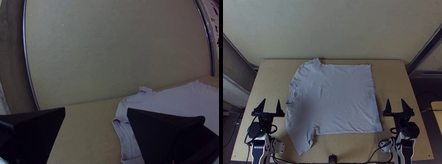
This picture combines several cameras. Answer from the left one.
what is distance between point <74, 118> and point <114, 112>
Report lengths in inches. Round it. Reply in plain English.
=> I get 6 in.
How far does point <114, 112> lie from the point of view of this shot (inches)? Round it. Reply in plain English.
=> Around 15 in.
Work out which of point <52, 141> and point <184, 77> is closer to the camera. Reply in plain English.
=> Point <52, 141>, by the look of it.
